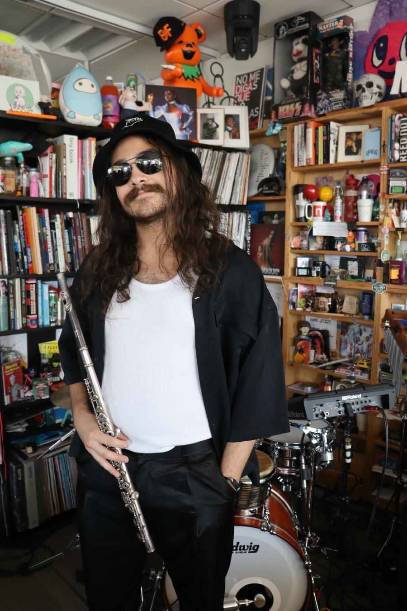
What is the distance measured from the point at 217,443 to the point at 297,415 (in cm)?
74

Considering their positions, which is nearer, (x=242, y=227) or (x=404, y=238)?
(x=404, y=238)

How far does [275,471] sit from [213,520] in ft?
2.79

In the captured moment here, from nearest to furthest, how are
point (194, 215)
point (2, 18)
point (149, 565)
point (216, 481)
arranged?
point (216, 481)
point (194, 215)
point (149, 565)
point (2, 18)

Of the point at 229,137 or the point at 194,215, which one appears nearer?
the point at 194,215

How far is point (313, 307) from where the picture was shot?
311cm

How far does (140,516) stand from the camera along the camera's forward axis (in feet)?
4.32

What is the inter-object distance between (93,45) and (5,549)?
337cm

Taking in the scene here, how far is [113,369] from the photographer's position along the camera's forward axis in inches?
55.0

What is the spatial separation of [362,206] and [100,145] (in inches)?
61.5

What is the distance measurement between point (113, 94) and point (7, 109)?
0.63m

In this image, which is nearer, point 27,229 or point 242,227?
point 27,229

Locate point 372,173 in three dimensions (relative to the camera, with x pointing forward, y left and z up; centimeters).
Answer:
(285, -101, 79)

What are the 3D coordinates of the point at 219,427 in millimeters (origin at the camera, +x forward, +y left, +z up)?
(1328, -45, -341)

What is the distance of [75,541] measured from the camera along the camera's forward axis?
2480mm

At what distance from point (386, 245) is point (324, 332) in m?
0.72

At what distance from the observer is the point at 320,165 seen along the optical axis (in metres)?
2.93

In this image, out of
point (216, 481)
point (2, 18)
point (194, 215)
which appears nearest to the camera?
point (216, 481)

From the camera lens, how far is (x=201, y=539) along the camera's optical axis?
129 centimetres

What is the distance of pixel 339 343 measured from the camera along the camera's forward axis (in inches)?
122

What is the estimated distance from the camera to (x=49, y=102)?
2.55m

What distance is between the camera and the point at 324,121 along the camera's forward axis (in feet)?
9.58

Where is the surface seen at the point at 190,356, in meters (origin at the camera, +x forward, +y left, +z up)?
(1.34, 0.04, -0.14)
